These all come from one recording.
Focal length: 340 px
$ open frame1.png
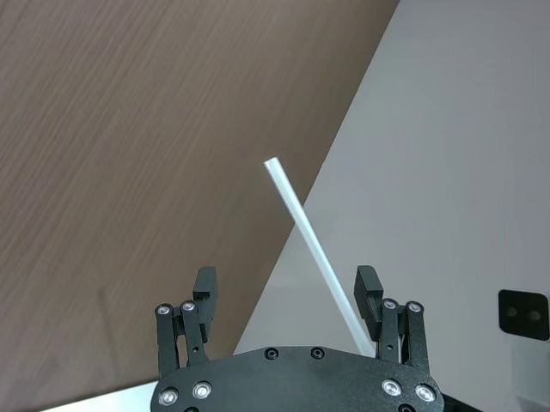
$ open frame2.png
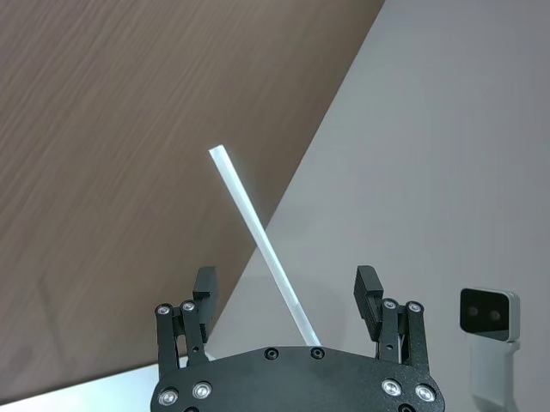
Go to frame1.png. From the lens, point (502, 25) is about 0.571 m away.
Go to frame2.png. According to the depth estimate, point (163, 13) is 0.321 m from the camera.
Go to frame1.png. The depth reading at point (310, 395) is 0.106 m.
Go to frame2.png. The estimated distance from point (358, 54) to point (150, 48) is 0.523 m.
